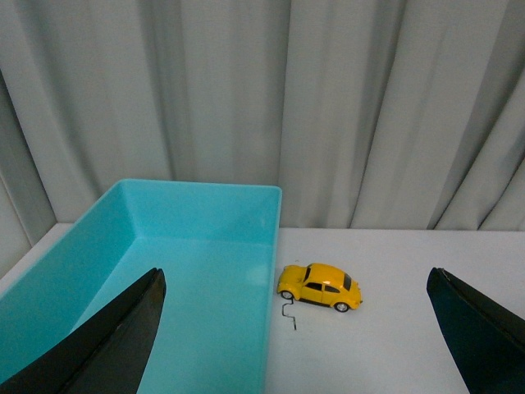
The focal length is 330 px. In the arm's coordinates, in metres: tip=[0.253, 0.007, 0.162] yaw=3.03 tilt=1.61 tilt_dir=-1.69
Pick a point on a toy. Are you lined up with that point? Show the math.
Toy: at (320, 286)
Where the gripper would land if lowered vertically: below the image
Gap right in the image ≈ 0.068 m
Gap up in the image ≈ 0.226 m
Image right, in the arm's axes = (cos(yaw), sin(yaw)) = (cos(3.03), sin(3.03)) = (-0.994, 0.111)
Image up, in the arm's axes = (-sin(yaw), cos(yaw)) = (-0.111, -0.994)
Move = gap right * image right + gap up * image up = 0.068 * (-0.994, 0.111) + 0.226 * (-0.111, -0.994) = (-0.093, -0.217) m
Target = tip + move = (0.253, 0.007) + (-0.093, -0.217) = (0.160, -0.210) m
Length of the move = sqrt((-0.093)^2 + (-0.217)^2) = 0.236 m
Lined up (within 0.02 m)? 0.236 >= 0.02, so no
